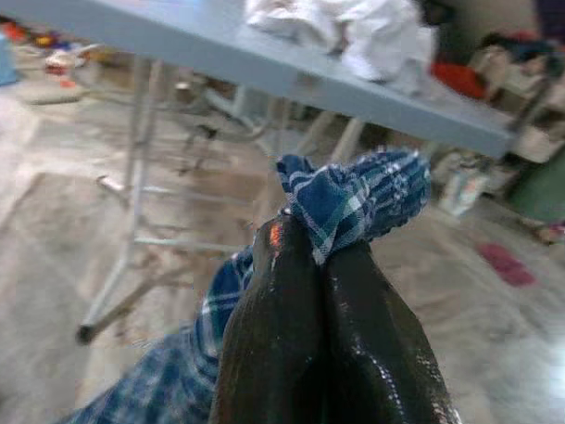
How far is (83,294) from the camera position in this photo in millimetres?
910

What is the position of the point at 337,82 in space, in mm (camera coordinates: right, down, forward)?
(71, -167, 483)

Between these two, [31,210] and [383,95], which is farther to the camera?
[31,210]

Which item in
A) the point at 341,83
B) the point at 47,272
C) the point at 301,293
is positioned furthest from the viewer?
the point at 47,272

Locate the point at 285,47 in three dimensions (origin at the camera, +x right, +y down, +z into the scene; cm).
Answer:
(0.5, -22.6, 51.8)

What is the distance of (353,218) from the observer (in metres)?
0.079

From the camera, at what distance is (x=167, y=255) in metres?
1.091

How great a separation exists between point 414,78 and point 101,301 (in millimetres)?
809

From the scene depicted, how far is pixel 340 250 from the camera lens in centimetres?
7.8

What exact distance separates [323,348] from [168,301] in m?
0.987

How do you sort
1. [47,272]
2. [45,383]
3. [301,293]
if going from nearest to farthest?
[301,293]
[45,383]
[47,272]

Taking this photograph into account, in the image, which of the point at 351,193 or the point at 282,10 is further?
the point at 282,10

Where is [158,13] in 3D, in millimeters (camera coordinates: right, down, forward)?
(-143, -230, 436)

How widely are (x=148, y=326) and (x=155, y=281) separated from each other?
0.451 ft

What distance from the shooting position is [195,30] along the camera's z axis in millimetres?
436

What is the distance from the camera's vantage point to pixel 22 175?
1142mm

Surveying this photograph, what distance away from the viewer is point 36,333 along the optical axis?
2.691 ft

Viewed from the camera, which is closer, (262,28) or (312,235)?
(312,235)

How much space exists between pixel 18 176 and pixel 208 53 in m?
1.001

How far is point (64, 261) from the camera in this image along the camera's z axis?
96.2cm

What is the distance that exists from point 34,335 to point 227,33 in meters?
0.763

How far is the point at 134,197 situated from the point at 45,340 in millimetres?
363

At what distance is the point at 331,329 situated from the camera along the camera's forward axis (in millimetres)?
64
